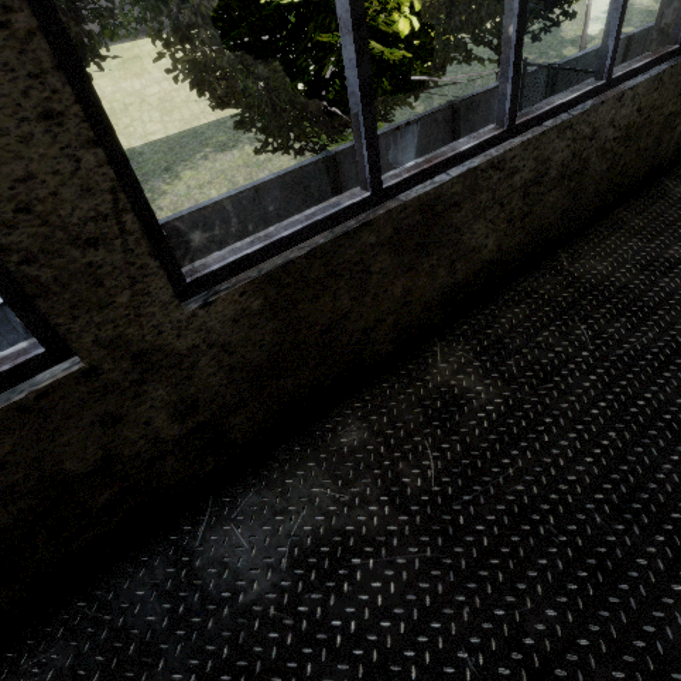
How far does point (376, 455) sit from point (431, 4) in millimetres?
8420

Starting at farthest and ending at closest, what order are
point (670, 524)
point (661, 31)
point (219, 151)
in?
1. point (219, 151)
2. point (661, 31)
3. point (670, 524)

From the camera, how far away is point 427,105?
68.7 ft

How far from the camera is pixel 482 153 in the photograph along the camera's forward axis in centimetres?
228

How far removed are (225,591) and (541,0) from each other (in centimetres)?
1814

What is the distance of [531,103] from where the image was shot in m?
9.64

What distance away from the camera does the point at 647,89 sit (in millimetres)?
2871

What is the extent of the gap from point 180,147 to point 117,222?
2238 cm

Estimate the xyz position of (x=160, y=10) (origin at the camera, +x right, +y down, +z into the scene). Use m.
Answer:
(-3.63, -6.70, 9.91)

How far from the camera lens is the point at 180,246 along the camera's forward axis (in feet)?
21.3

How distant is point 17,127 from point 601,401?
2.40m

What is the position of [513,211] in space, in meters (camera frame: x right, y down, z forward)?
(1.00, -0.74, 2.56)

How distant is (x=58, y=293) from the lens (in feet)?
4.45

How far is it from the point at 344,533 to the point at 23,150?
163 centimetres

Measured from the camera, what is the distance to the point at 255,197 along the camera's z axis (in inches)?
269

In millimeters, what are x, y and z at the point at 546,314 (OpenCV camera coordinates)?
(1252, -157, 2666)

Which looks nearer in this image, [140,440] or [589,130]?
[140,440]

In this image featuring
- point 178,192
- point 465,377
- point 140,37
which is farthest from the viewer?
point 140,37

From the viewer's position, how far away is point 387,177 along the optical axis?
2.07 metres

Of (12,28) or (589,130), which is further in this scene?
(589,130)

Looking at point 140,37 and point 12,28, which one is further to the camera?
point 140,37

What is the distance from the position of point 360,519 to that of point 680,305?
88.2 inches

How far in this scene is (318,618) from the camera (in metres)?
1.64
